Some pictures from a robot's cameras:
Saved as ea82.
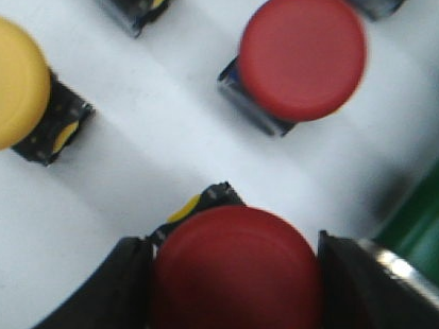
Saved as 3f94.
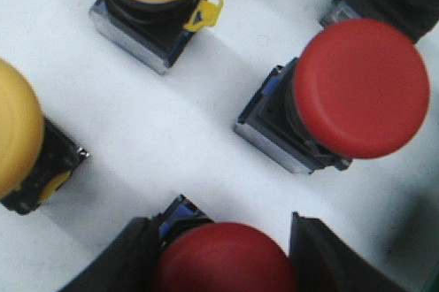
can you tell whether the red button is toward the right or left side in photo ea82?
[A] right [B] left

[A]

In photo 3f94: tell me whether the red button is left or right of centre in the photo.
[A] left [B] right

[B]

